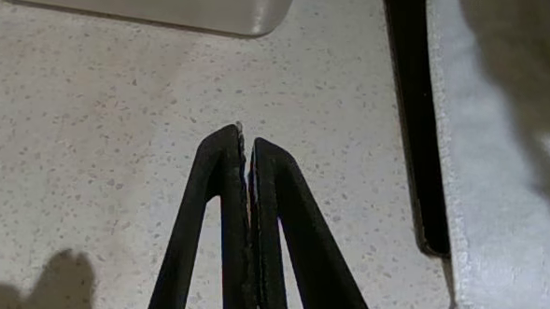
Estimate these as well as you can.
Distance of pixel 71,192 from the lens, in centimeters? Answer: 30.8 centimeters
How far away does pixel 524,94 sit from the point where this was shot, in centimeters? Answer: 40.2 centimeters
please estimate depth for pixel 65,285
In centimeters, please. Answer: 27.8 centimeters
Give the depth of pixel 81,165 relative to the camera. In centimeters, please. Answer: 32.0 centimeters
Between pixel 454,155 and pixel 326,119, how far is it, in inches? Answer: 3.0 inches
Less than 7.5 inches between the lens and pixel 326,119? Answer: Nope
